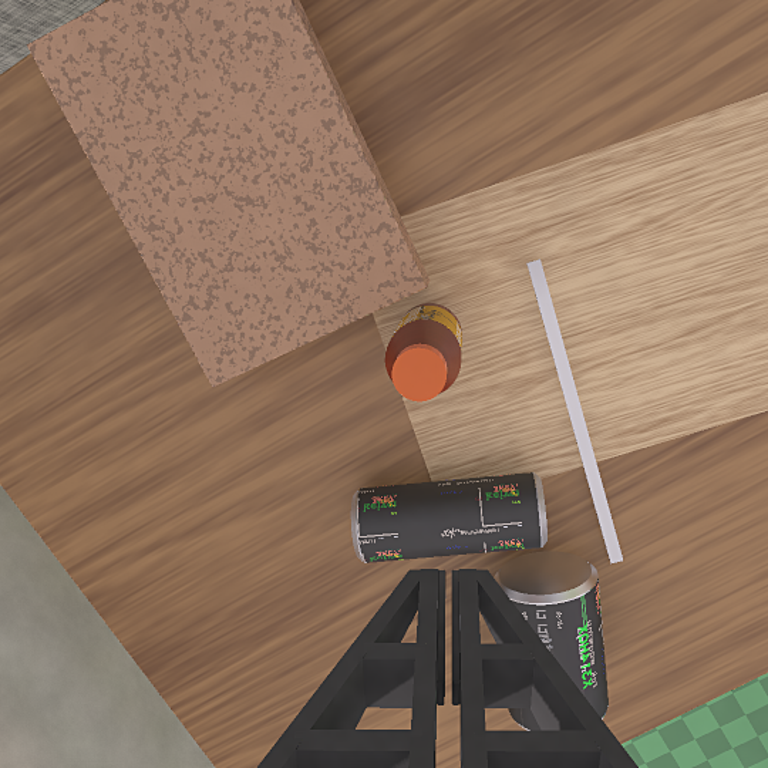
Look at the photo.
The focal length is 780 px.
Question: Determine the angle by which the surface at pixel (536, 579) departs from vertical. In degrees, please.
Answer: 0°.

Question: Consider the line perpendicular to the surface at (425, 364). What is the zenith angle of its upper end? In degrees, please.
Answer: 0°.

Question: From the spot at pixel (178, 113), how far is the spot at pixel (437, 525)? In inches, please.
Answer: 12.2 inches.

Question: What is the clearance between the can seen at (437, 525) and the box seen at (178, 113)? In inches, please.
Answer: 4.4 inches.

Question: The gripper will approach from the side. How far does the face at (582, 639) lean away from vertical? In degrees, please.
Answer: 58°.

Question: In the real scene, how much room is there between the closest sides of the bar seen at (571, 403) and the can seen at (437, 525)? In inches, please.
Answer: 1.3 inches.

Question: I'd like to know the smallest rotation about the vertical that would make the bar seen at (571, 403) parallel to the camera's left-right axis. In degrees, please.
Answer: 72°.

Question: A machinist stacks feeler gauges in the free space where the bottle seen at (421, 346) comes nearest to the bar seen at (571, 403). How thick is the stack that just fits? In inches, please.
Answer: 2.2 inches.

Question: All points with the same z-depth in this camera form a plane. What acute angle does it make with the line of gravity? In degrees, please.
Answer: 76°.

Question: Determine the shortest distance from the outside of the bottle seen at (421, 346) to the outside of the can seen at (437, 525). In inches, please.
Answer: 3.1 inches.

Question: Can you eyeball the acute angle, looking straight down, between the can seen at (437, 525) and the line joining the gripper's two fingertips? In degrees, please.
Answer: 6°.

